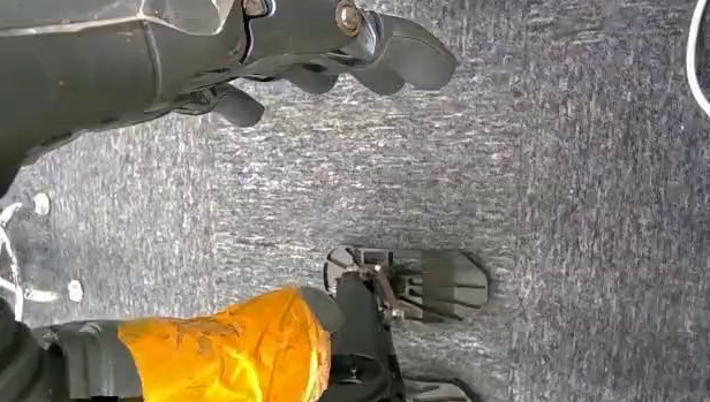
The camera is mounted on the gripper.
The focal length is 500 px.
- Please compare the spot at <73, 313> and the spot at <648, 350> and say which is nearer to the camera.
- The spot at <648, 350>
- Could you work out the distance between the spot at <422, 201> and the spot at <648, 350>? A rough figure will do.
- 31 cm
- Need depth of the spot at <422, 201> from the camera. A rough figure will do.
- 66 cm
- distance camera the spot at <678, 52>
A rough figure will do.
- 53 cm
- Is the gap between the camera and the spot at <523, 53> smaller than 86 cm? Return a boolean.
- True
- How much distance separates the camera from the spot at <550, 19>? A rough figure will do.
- 58 cm
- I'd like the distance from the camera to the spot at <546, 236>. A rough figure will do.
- 59 cm
